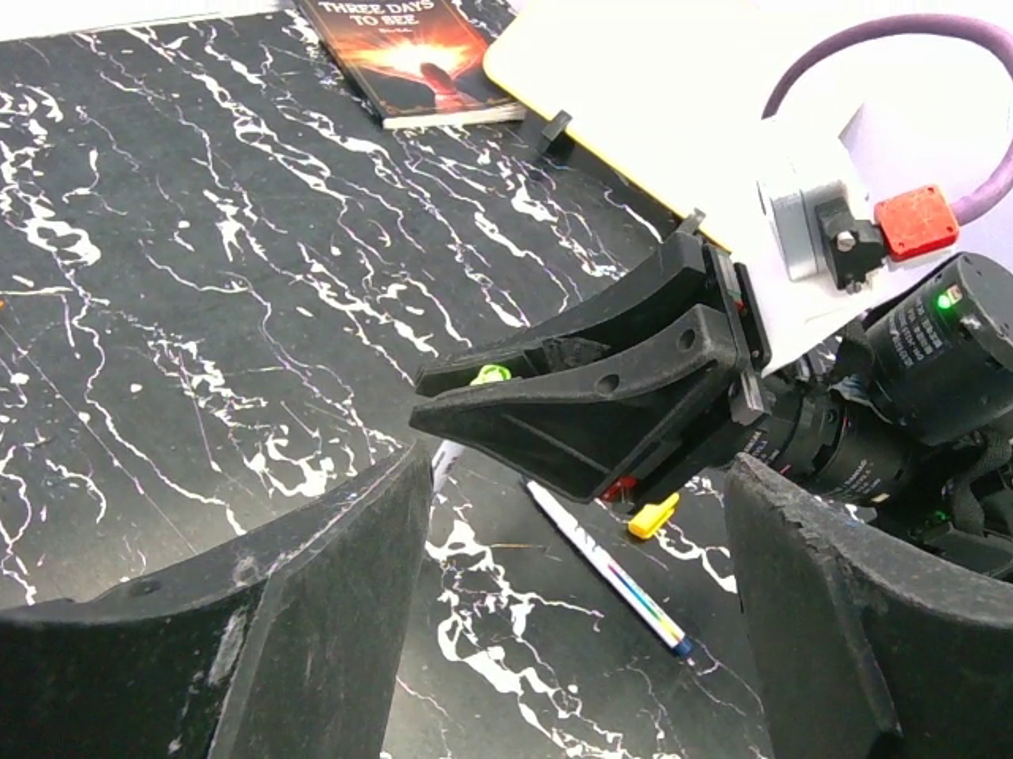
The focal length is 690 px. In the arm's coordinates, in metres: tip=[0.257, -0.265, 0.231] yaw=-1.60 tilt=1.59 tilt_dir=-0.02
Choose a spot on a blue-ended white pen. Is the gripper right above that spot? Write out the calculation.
Blue-ended white pen: at (652, 615)
Going straight down, the gripper lands at: (384, 727)
Error right in the image: about 0.133 m
Error up in the image: about 0.071 m
Image right, in the arm's axes = (cos(yaw), sin(yaw)) = (cos(-1.60), sin(-1.60)) = (-0.029, -1.000)
Image up, in the arm's axes = (-sin(yaw), cos(yaw)) = (1.000, -0.029)
Move = error right * image right + error up * image up = 0.133 * (-0.029, -1.000) + 0.071 * (1.000, -0.029) = (0.067, -0.135) m
New position = tip + move = (0.257, -0.265) + (0.067, -0.135) = (0.324, -0.400) m
Distance to move = sqrt(0.067^2 + (-0.135)^2) = 0.151 m
Lined up (within 0.02 m)? 0.151 >= 0.02, so no
